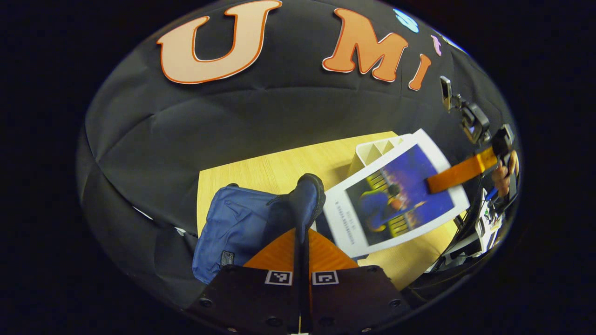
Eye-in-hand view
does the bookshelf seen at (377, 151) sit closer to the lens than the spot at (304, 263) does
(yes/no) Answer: No.
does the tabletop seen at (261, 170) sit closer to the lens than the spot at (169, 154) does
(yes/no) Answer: No.
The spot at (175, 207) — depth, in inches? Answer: 18.7
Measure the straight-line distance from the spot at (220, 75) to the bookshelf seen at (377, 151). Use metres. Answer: 0.528
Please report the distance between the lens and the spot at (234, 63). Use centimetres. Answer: 25.7
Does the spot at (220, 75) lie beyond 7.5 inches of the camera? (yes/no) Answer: Yes.
